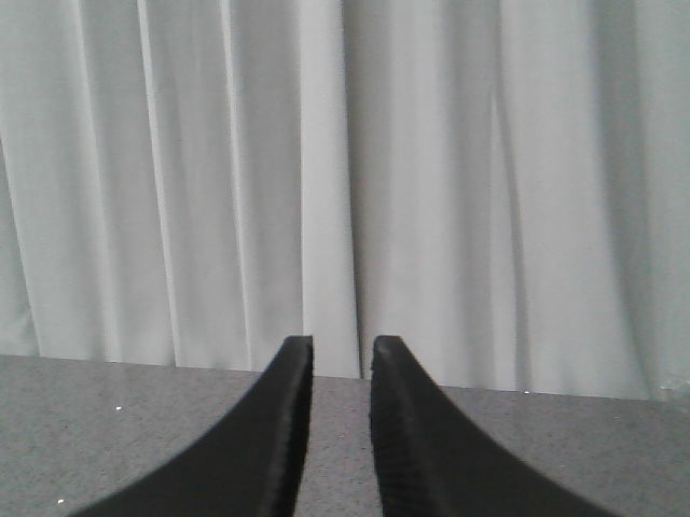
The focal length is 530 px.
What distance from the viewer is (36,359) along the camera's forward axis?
0.978 meters

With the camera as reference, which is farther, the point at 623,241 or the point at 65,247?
the point at 65,247

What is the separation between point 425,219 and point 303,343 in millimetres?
690

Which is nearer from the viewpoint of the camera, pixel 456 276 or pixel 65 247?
pixel 456 276

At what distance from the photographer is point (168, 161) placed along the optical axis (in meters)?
0.823

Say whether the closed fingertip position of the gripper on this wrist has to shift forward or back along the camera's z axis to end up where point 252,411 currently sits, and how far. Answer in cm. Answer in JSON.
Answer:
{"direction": "back", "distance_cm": 3.7}

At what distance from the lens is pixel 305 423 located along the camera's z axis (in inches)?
4.00

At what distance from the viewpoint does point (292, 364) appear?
10.0 cm

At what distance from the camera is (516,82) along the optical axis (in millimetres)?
716

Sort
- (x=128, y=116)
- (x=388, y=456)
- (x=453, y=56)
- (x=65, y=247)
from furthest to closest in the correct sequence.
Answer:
(x=65, y=247)
(x=128, y=116)
(x=453, y=56)
(x=388, y=456)

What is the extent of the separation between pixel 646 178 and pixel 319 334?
0.511 meters

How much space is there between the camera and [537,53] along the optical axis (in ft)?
2.291

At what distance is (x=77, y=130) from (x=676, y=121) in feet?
2.865

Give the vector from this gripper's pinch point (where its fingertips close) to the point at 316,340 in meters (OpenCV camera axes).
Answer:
(-0.042, 0.126, 0.732)

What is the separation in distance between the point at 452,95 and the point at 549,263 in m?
0.274

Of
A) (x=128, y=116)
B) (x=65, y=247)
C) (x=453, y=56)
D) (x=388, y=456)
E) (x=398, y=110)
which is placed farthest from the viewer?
(x=65, y=247)

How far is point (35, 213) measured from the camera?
912 millimetres

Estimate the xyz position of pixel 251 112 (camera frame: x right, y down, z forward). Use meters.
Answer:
(-0.131, -0.188, 0.775)

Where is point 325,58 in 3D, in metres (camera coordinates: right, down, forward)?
(-0.024, -0.252, 0.735)

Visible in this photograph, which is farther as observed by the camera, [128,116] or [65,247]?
[65,247]

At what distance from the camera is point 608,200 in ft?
2.356

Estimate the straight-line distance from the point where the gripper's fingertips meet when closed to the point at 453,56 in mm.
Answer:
678

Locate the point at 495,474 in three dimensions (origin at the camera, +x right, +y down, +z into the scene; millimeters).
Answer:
(19, 29, 69)

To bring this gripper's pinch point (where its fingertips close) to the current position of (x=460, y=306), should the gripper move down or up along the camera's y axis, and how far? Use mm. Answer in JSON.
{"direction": "down", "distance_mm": 65}

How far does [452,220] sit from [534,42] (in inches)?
10.07

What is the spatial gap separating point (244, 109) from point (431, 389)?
72.6cm

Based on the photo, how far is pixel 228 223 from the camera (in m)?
0.857
